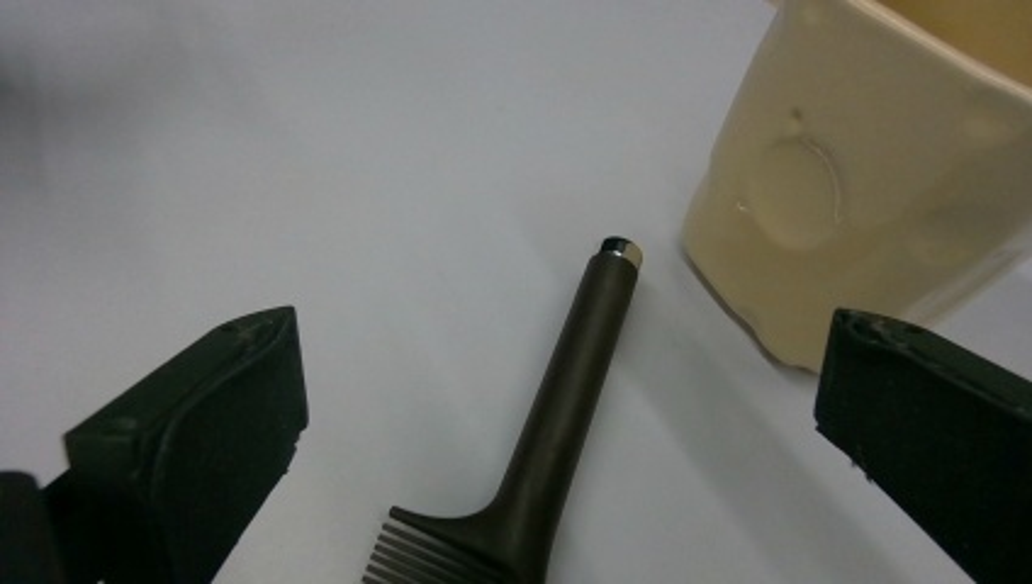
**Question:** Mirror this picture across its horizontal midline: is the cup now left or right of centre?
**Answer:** Right

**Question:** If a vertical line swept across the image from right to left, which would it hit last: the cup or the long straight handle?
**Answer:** The long straight handle

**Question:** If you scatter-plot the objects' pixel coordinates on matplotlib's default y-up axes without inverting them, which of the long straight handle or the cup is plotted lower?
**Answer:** The cup

